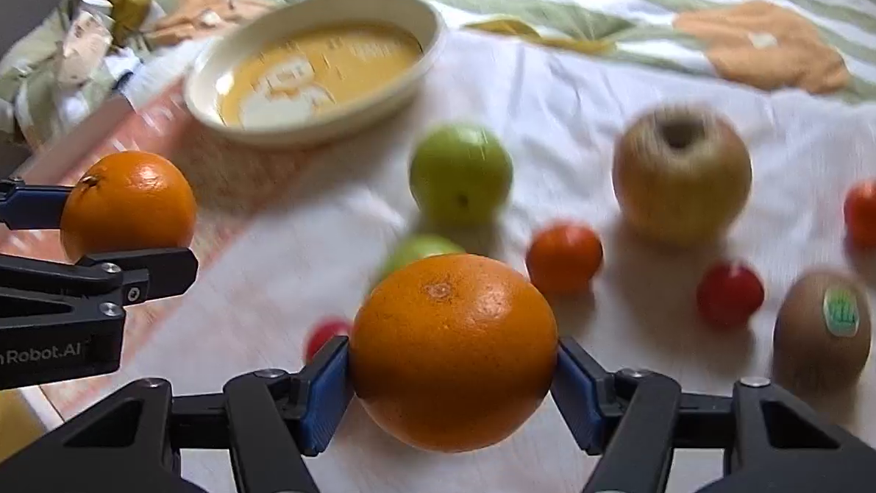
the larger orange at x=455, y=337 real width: 2 inches
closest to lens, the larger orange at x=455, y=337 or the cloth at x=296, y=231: the larger orange
